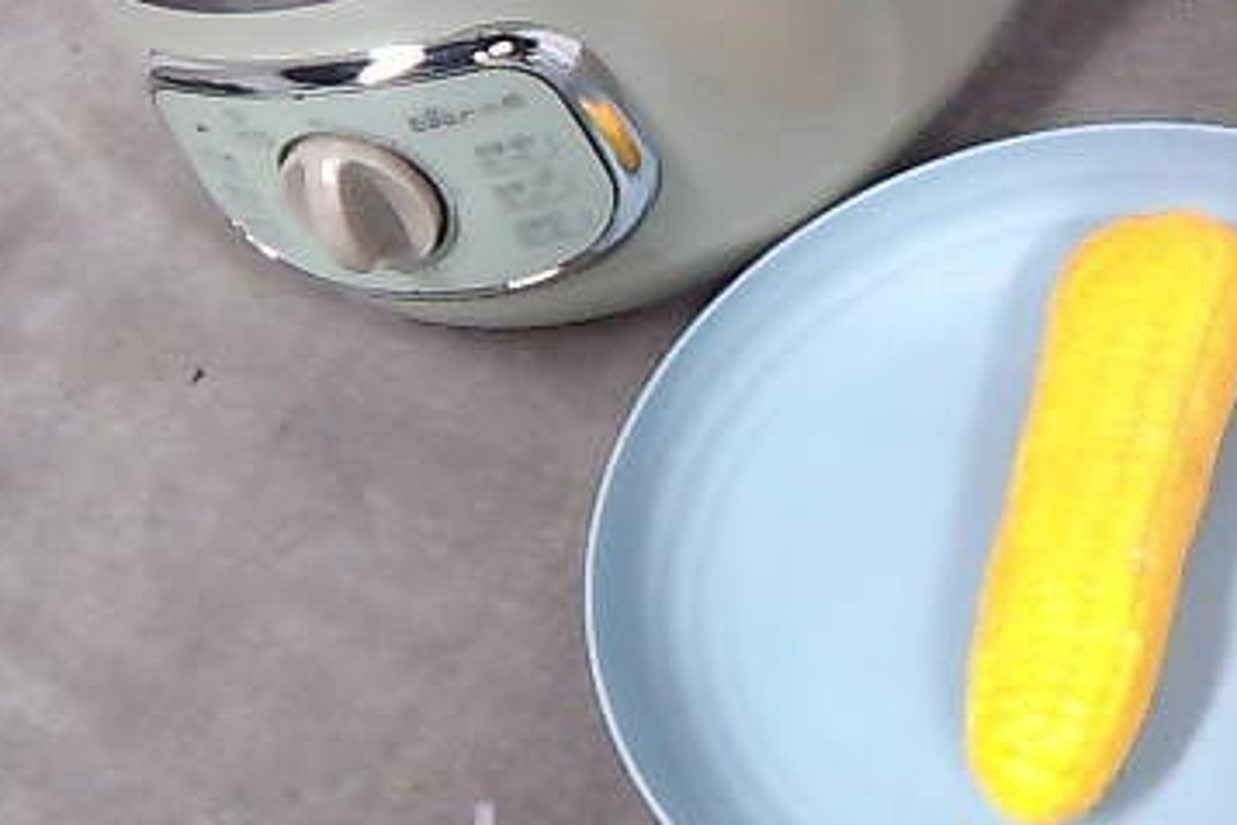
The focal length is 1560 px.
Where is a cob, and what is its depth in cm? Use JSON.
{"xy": [1117, 511], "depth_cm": 29.9}
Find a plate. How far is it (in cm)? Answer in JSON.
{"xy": [795, 608], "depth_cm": 35.8}
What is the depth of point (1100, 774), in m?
0.294
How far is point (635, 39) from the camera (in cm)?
32.2
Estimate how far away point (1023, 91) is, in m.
0.398
